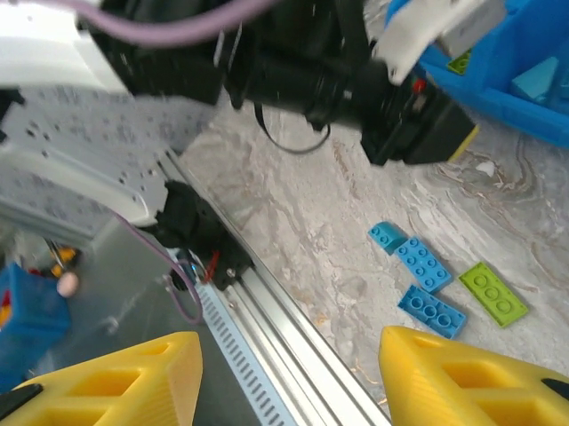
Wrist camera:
Would the light blue lego at (388,237) get closer to the centre if the camera's view shifted left?
no
After a quarter turn to the right, which edge would the small blue brick at (421,305) be closer to, the bottom or top?
bottom
